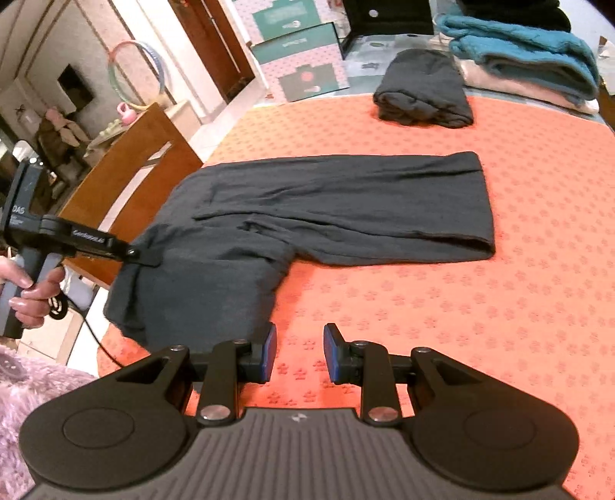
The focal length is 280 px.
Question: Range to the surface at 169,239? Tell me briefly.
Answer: I'd say 31.7 cm.

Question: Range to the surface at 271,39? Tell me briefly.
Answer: I'd say 42.0 cm.

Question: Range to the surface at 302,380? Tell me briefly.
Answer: I'd say 23.7 cm.

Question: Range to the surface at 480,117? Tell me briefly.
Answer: I'd say 35.5 cm.

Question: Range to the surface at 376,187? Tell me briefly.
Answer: I'd say 32.3 cm.

